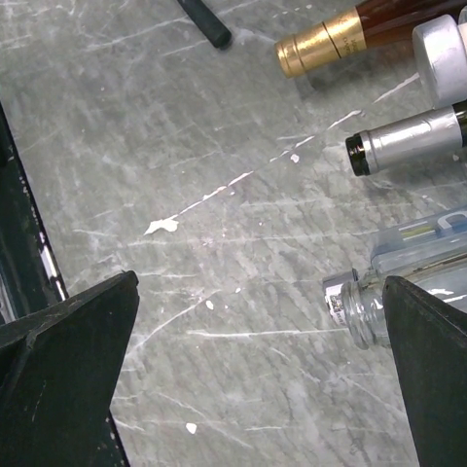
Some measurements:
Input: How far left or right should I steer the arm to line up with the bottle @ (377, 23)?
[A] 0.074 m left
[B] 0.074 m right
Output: [B]
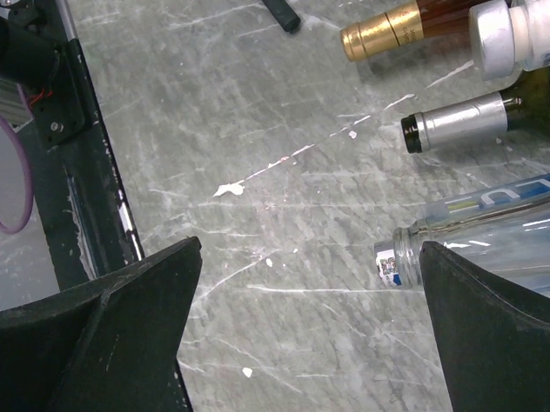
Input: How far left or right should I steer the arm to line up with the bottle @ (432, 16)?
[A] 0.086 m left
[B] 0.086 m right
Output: [B]
